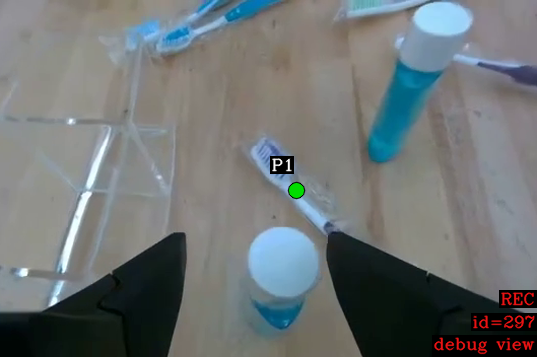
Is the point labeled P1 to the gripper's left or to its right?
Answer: right
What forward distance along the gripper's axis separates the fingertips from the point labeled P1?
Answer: 3.6 in
